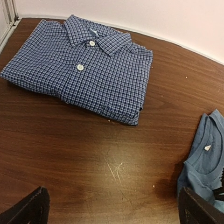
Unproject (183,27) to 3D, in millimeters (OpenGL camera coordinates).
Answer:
(226, 272, -418)

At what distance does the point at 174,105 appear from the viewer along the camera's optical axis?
35.3 cm

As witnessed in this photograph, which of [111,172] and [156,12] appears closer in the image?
[111,172]

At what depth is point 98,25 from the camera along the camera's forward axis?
0.353 metres

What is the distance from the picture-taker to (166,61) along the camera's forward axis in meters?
0.408

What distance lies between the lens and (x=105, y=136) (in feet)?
0.936

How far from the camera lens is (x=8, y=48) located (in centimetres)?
30.9

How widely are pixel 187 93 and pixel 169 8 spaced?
0.253m

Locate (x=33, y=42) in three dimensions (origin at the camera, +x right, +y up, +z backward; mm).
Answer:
(-175, 158, -300)

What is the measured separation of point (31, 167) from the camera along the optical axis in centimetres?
23.3

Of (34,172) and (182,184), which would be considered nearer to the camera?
(34,172)

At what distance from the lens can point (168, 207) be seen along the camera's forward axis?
25.6 centimetres

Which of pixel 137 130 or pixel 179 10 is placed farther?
pixel 179 10

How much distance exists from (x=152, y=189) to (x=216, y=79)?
42.3 cm

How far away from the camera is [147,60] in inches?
13.65

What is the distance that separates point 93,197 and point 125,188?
0.197 ft

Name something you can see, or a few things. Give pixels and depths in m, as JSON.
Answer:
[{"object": "blue-and-white checked shirt", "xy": [82, 70], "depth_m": 0.287}, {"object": "teal t-shirt", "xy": [213, 154], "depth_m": 0.308}]

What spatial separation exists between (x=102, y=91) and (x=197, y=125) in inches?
9.74
